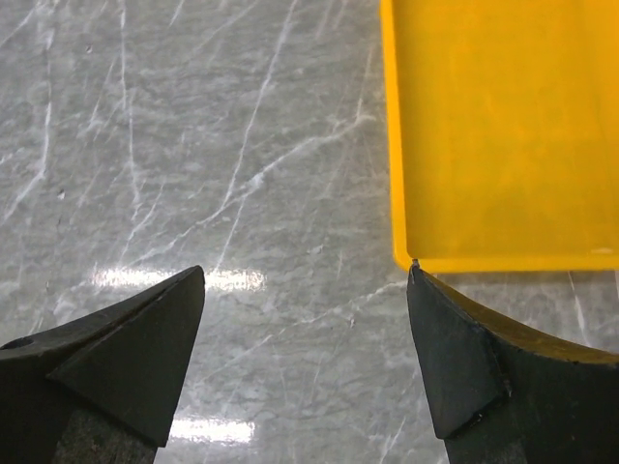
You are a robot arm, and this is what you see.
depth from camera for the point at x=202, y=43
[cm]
47.4 cm
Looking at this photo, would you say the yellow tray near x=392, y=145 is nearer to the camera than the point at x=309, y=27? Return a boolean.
true
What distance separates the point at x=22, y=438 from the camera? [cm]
6.4 cm
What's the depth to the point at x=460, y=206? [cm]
40.3 cm
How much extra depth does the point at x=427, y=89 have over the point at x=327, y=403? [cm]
6.7 cm
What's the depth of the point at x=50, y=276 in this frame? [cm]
42.0 cm
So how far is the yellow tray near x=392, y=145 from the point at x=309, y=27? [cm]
20.3 cm
